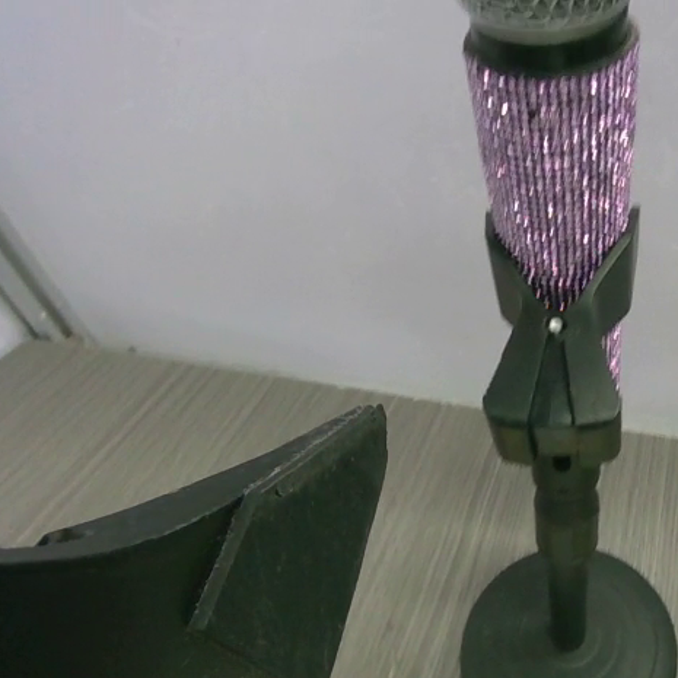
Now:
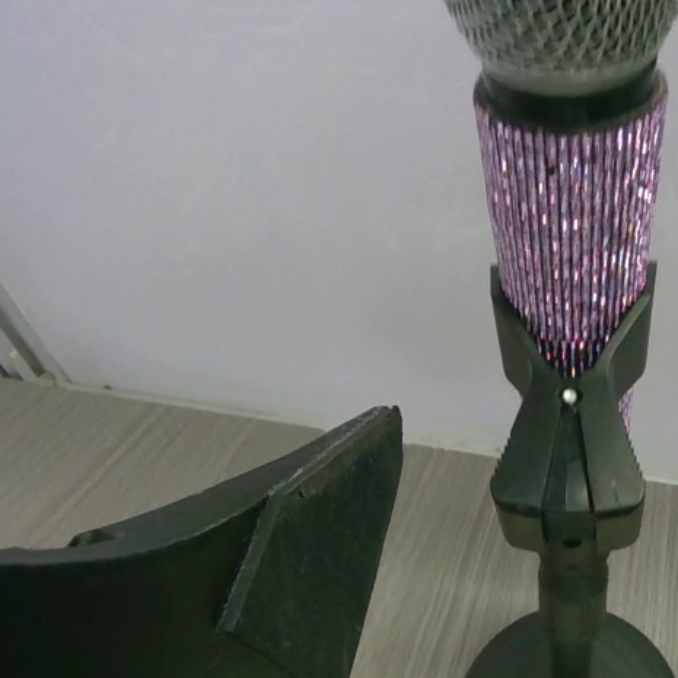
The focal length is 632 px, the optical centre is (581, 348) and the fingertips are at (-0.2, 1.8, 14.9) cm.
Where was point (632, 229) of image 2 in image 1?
[610, 170]
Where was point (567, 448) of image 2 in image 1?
[552, 371]
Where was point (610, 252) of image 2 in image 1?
[590, 192]
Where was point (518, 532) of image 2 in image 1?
[508, 445]
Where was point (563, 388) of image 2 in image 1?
[550, 318]
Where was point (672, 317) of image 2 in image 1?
[667, 274]
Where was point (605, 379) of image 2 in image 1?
[589, 312]
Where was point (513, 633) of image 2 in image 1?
[516, 570]
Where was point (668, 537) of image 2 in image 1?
[665, 485]
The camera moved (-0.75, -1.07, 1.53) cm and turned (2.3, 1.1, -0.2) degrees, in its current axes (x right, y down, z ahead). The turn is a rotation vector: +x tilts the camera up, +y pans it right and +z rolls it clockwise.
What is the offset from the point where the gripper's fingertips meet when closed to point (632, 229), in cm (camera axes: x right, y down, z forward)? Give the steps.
Same point in image 1: (610, 170)
Lens distortion: small
With the camera's turn undone = (610, 170) rotated by (-2.3, -1.1, 0.2) degrees = (598, 197)
Disparity in x = 598 - 632 = -34 px
Pixels from centre = 598 - 581 = 17 px
Depth = (focal length * move right - pixels from centre * move ahead) / disparity = (632 * (-0.75) - 17 * 1.53) / (-34) = (-474 - 26.01) / (-34) = -500.01 / (-34) = 14.7 cm
Right of the camera = (x - centre x) * depth / focal length = (632 - 581) * 14.7 / 632 = 1.2 cm
Down from the camera = (y - centre y) * depth / focal length = (229 - 348) * 14.7 / 632 = -2.8 cm
Offset = (right, down, depth) - fingertips = (1.2, -2.8, 14.7) - (-0.2, 1.8, 14.9) = (1.4, -4.6, -0.2) cm
Is that point where the fingertips would close? no
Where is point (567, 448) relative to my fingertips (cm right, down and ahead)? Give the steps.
Same point in image 1: (552, 371)
Lens distortion: small
With the camera's turn undone = (552, 371) rotated by (-2.3, -1.1, 0.2) degrees = (540, 396)
Disparity in y = 396 - 448 = -52 px
Pixels from centre = 396 - 348 = 48 px
Depth = (focal length * move down - pixels from centre * move ahead) / disparity = (632 * (-1.07) - 48 * 1.53) / (-52) = (-676.24 - 73.44) / (-52) = -749.68 / (-52) = 14.4 cm
Right of the camera = (x - centre x) * depth / focal length = (567 - 581) * 14.4 / 632 = -0.3 cm
Down from the camera = (y - centre y) * depth / focal length = (448 - 348) * 14.4 / 632 = 2.3 cm
Offset = (right, down, depth) - fingertips = (-0.3, 2.3, 14.4) - (-0.2, 1.8, 14.9) = (-0.1, 0.5, -0.5) cm
Is that point where the fingertips would close? yes
